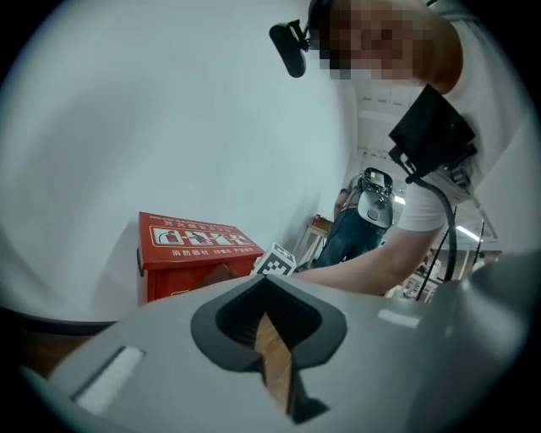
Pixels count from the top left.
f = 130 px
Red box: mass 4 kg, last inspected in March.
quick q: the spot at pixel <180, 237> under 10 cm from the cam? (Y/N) N
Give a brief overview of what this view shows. A fisheye view looks past a pale gripper body toward a white wall with a red box in front of it. A person in a white top leans in from the right with an arm reaching across, and another person stands in the background.
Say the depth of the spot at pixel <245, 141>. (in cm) approximately 41.9 cm
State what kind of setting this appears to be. It appears to be an indoor room with plain white walls and bright ceiling lights.
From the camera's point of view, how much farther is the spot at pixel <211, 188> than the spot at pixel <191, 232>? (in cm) approximately 10.4 cm
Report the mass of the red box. 4 kg
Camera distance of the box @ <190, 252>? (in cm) approximately 21.3 cm
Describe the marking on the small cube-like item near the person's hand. It has a black-and-white square pattern that looks like a fiducial marker.
